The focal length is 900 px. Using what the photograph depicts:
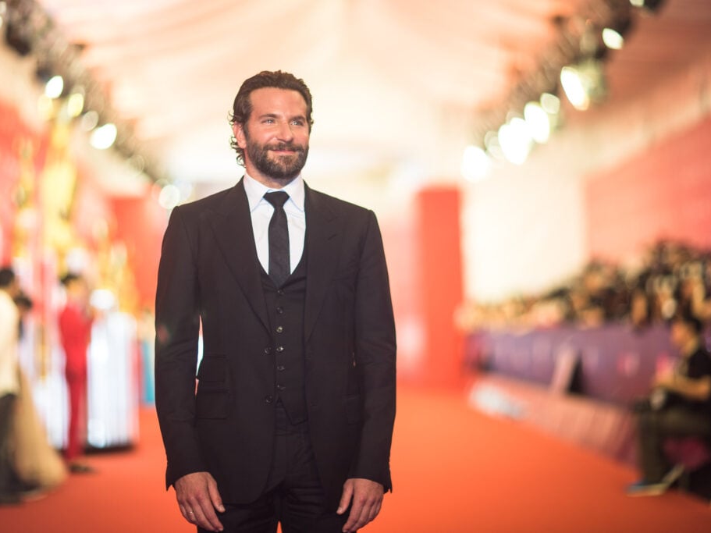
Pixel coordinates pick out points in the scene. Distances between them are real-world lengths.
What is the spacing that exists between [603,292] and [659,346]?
1419 millimetres

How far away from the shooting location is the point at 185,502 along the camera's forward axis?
5.30 feet

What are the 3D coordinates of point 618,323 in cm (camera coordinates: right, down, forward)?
(198, 43, 678)

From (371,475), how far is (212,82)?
8561mm

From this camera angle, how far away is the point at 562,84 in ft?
25.3

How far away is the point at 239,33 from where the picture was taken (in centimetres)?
855

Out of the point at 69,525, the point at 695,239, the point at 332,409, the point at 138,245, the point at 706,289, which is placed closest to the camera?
the point at 332,409

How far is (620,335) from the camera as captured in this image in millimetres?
6673

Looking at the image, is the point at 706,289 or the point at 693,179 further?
the point at 693,179

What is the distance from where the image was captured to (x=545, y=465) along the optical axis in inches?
242

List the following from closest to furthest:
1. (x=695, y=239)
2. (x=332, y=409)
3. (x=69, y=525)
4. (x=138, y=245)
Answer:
1. (x=332, y=409)
2. (x=69, y=525)
3. (x=695, y=239)
4. (x=138, y=245)

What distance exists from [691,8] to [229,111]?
6.34 metres

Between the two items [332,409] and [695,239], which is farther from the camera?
[695,239]

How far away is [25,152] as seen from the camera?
8283mm

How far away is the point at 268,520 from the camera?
170cm

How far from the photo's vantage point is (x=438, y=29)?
8.93 meters

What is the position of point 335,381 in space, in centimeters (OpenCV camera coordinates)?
(-4, 22, 170)

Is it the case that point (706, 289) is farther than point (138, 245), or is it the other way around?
point (138, 245)

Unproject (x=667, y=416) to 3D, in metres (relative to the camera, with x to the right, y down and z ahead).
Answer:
(1.72, 0.83, 4.95)

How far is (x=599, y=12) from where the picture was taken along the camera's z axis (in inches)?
256

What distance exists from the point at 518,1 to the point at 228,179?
848 cm

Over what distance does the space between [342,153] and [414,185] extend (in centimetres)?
146

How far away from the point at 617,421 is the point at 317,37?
5.27 metres
